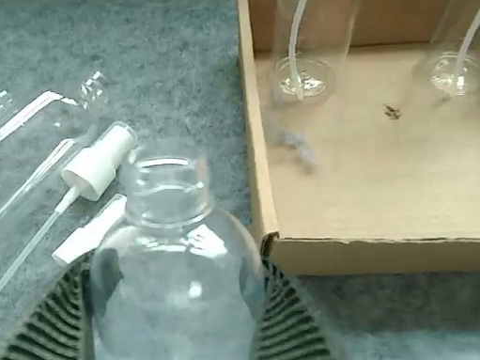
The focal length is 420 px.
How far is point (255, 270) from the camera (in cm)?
10.8
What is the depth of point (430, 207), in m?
0.203
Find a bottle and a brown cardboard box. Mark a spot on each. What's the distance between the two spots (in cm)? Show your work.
Bottle: pixel (178, 280), depth ≈ 10.0 cm
Brown cardboard box: pixel (389, 203), depth ≈ 20.5 cm
Difference across the image ≈ 10.0 cm
Depth difference = 20.5 - 10.0 = 10.5 cm
Distance = √(difference across the image² + depth difference²) = √(10.0² + 10.5²) = 14.5 cm
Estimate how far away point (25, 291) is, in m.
0.197
